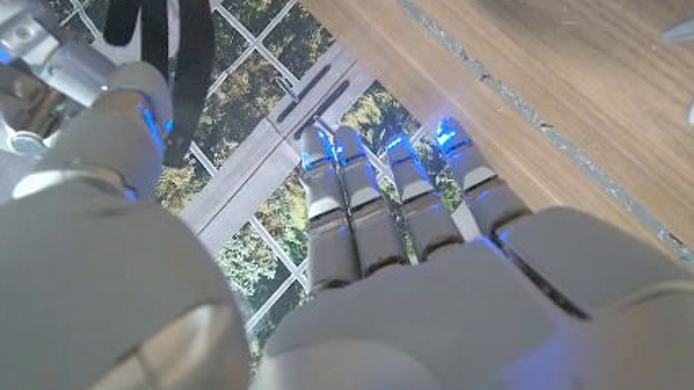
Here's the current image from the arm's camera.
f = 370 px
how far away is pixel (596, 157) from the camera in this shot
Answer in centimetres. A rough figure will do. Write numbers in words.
Twenty-four centimetres
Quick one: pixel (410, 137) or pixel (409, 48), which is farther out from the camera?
Pixel (410, 137)
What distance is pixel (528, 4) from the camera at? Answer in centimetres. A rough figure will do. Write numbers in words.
Nineteen centimetres
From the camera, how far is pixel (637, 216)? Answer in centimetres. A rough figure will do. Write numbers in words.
Twenty-five centimetres
